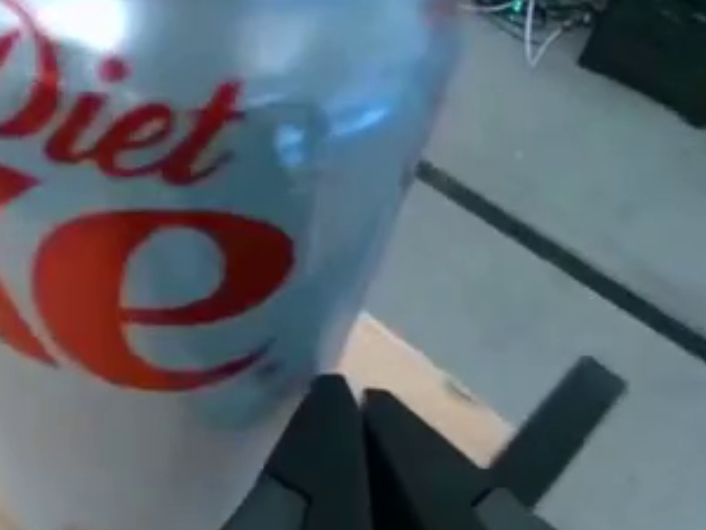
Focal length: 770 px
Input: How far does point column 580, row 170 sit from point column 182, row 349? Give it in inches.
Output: around 79.8 in
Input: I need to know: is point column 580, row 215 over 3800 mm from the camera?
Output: no
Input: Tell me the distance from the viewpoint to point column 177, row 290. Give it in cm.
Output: around 9.0 cm
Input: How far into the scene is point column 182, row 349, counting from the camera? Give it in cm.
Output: around 9.7 cm
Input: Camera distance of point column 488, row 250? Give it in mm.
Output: around 1721 mm
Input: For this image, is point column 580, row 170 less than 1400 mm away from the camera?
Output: no
